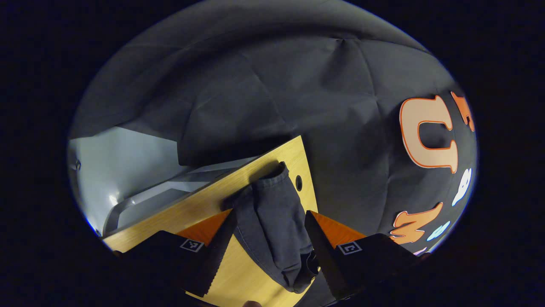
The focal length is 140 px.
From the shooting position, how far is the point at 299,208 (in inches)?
12.54

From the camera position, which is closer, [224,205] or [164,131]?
[224,205]

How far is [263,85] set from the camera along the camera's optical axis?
45.2 centimetres

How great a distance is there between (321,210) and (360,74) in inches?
27.73

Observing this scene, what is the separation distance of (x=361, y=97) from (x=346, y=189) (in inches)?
16.83

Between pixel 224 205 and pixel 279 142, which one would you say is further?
pixel 279 142

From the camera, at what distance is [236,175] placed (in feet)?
0.711

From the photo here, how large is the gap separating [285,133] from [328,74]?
344mm

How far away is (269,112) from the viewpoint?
544 millimetres

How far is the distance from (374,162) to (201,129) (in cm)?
78.4

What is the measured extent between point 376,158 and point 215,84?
2.278 feet

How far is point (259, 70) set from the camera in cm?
40.0

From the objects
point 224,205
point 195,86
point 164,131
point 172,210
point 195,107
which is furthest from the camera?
point 164,131

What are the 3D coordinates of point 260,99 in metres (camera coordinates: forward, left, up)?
(0.499, 0.047, 0.259)

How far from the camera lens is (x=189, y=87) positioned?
15.92 inches

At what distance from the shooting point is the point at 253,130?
620mm

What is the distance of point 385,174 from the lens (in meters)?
0.388

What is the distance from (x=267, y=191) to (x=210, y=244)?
15.4 centimetres

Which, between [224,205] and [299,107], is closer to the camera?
[224,205]

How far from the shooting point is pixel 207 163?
2.740 ft

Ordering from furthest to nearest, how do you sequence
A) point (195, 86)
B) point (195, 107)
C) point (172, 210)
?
point (195, 107) → point (195, 86) → point (172, 210)

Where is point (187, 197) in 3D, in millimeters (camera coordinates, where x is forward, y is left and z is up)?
(137, 104, -57)

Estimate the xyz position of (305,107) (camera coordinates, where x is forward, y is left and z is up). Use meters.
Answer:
(0.498, -0.130, 0.221)
